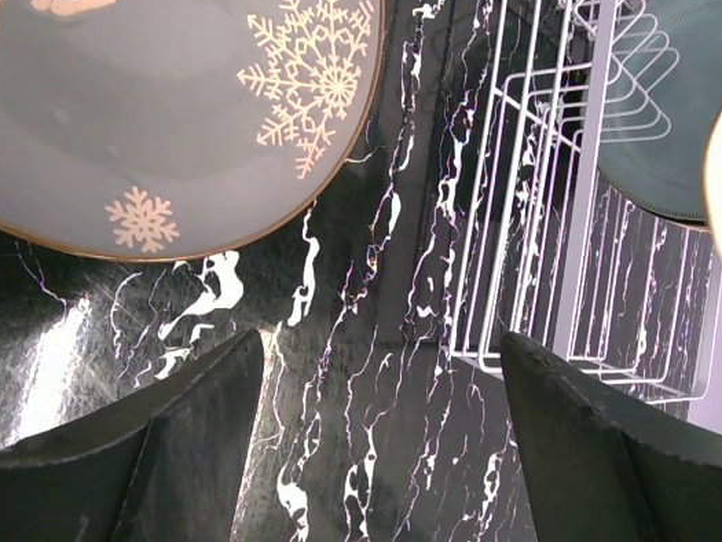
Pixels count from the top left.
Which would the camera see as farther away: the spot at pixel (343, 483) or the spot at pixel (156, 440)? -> the spot at pixel (343, 483)
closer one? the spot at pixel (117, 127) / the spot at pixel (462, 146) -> the spot at pixel (117, 127)
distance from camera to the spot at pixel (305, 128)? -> 24.5 centimetres
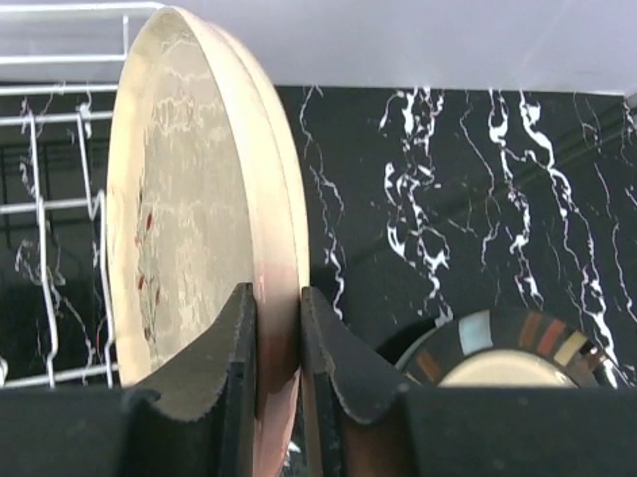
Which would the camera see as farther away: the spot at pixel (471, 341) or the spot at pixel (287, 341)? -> the spot at pixel (471, 341)
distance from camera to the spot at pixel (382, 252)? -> 42.1 centimetres
